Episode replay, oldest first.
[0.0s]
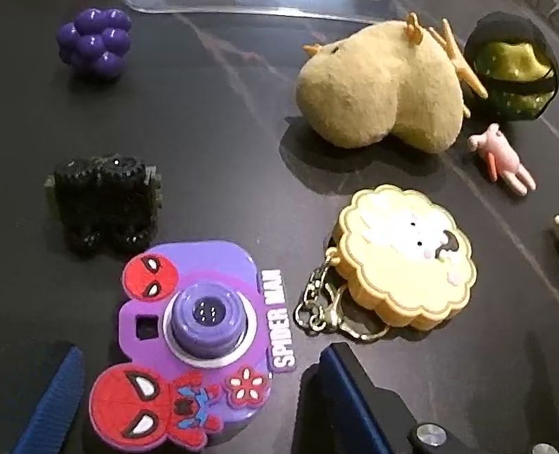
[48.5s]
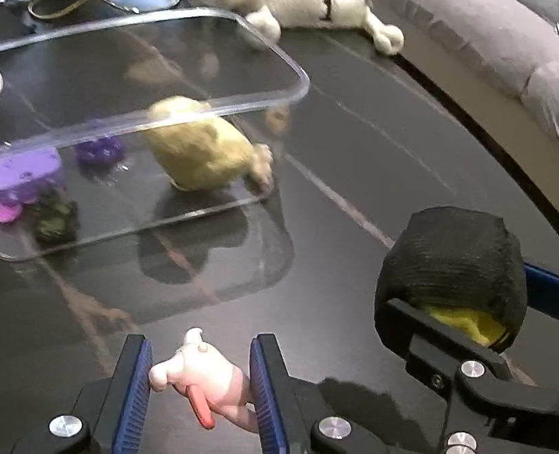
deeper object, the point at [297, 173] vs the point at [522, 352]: the point at [297, 173]
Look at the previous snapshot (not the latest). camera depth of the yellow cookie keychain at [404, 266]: 0.138 m
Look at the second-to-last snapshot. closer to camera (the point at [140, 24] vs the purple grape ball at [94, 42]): the purple grape ball at [94, 42]
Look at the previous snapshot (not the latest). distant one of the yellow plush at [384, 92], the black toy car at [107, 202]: the yellow plush
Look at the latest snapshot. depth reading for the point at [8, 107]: 0.287 m
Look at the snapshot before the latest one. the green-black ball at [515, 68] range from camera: 0.191 m
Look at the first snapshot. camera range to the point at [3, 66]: 0.194 m
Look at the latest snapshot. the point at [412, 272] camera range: 0.140 m
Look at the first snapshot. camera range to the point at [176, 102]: 0.190 m
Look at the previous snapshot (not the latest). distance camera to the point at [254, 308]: 0.113 m
